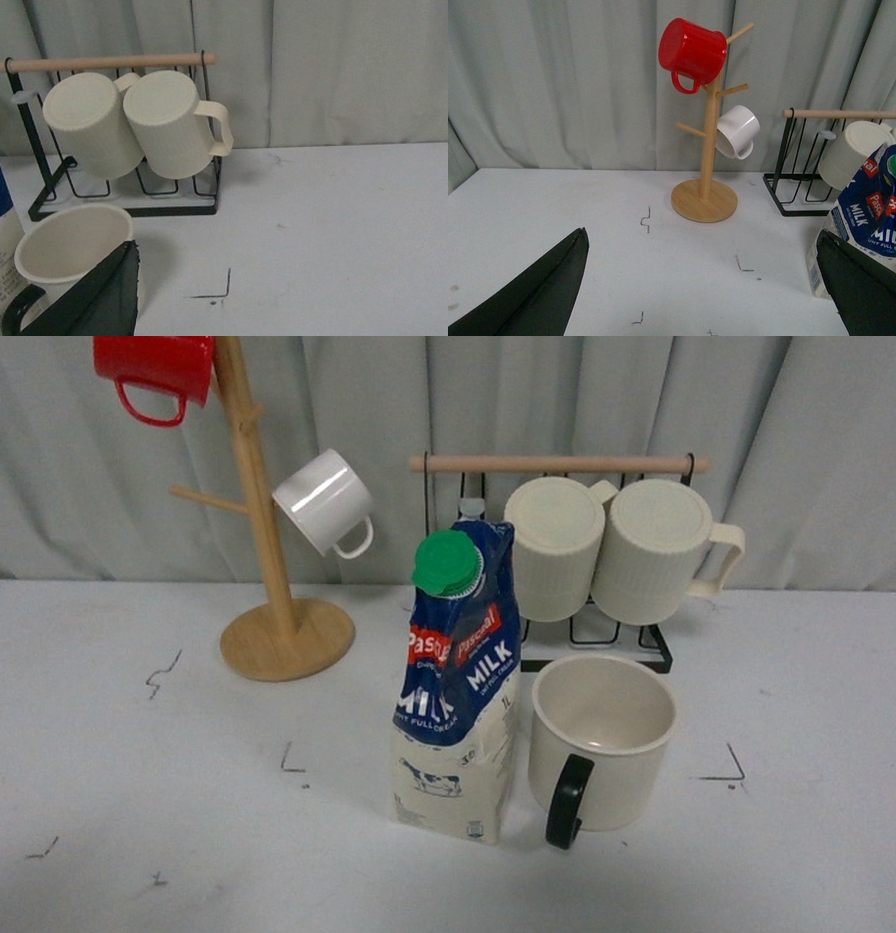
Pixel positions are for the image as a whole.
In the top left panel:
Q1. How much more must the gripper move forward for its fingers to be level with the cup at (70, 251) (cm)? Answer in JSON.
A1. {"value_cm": 21.8}

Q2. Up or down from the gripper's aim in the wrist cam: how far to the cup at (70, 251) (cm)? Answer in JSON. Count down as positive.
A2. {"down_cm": 21.2}

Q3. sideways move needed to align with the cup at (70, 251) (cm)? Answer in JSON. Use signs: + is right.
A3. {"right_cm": -18.6}

